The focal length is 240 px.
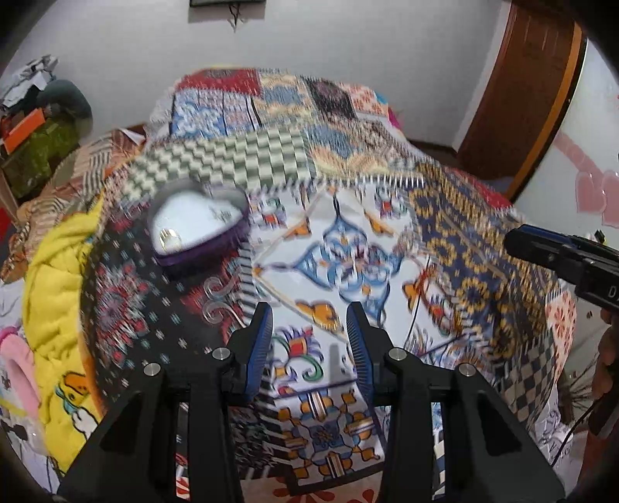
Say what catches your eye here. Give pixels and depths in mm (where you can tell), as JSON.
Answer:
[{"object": "wooden door", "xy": [522, 96]}, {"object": "heart-shaped box", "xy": [199, 228], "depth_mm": 193}, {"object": "small ring", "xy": [169, 237]}, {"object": "bundled blanket", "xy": [53, 286]}, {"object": "patchwork quilt", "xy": [348, 240], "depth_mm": 241}]

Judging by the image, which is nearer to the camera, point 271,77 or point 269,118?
point 269,118

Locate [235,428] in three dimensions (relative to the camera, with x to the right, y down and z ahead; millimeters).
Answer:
(-47, 112, 111)

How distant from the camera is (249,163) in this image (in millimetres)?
263

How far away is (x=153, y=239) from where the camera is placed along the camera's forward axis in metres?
0.164

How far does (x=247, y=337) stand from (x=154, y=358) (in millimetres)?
111

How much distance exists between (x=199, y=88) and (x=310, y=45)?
3.242 feet

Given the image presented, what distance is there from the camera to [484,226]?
25.2 cm

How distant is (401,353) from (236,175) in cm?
25.2

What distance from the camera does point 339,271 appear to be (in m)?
0.212

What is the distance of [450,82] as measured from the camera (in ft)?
4.387

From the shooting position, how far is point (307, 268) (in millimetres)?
207

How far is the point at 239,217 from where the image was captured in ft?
0.644

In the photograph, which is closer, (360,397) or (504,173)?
(360,397)

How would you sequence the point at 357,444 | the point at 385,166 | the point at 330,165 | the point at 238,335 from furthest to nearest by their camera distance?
the point at 385,166 > the point at 330,165 > the point at 357,444 > the point at 238,335

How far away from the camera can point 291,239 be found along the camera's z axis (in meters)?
0.228

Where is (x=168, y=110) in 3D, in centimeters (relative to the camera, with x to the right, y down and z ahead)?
(-33.3, -32.5, 41.3)

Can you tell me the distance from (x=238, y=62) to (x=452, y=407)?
151.6 centimetres
